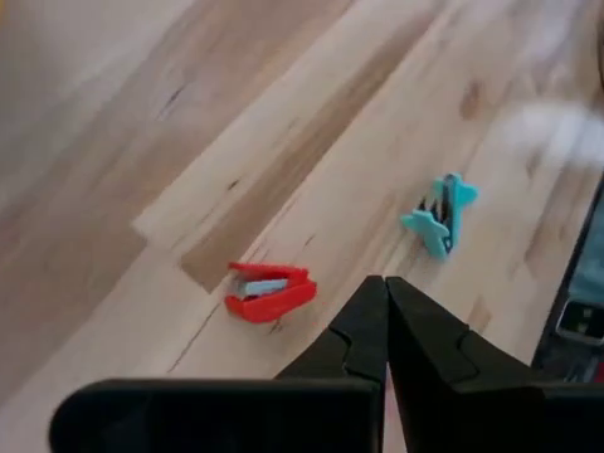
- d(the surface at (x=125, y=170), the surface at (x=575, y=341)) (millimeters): 417
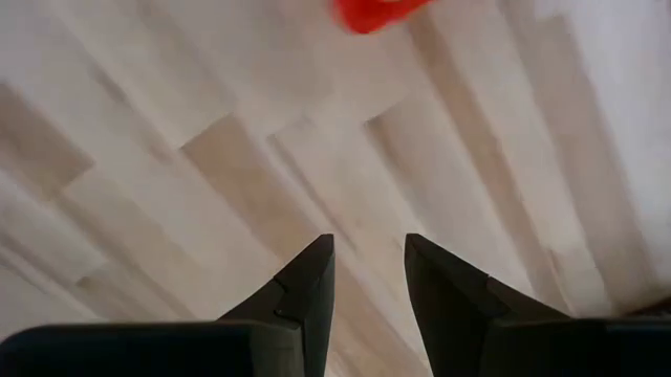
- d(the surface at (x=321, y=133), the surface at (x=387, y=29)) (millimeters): 60
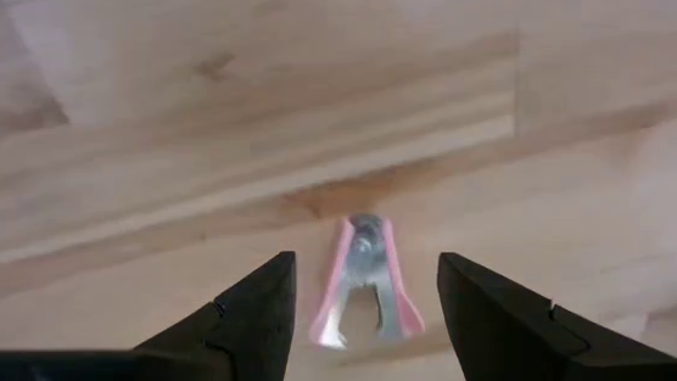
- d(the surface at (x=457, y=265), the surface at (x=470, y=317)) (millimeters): 13
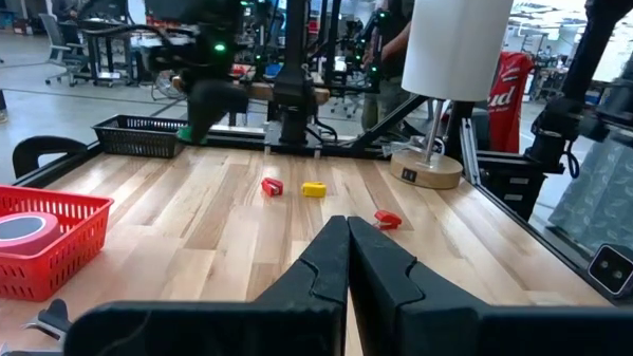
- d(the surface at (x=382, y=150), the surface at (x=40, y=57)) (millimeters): 5476
